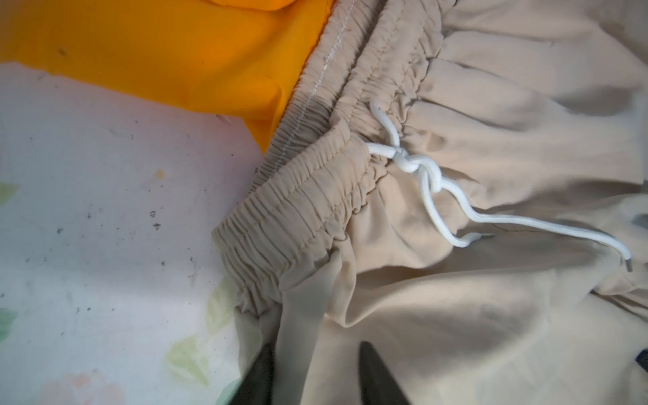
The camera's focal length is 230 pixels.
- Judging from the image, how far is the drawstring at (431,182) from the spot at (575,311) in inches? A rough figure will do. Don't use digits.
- Six inches
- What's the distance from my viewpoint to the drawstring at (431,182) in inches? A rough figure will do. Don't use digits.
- Five inches
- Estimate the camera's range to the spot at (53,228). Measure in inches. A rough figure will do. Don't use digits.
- Four inches
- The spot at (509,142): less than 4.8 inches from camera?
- Nope
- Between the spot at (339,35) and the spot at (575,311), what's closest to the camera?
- The spot at (339,35)
